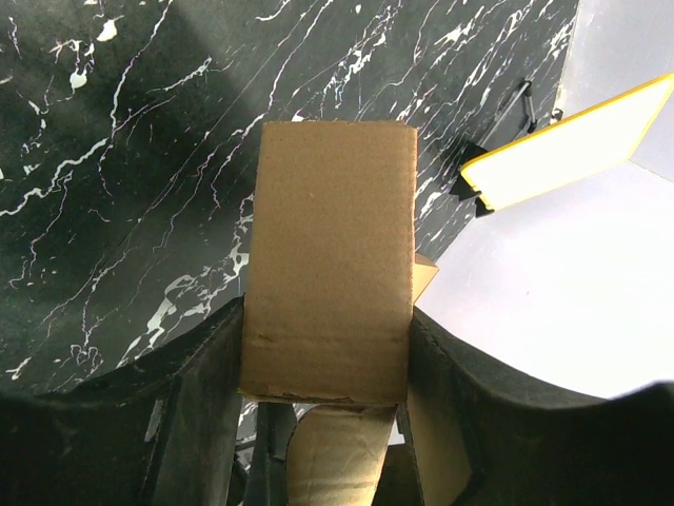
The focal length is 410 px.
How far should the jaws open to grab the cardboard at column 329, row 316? 5.1 cm
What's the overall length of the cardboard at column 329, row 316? 9.0 cm
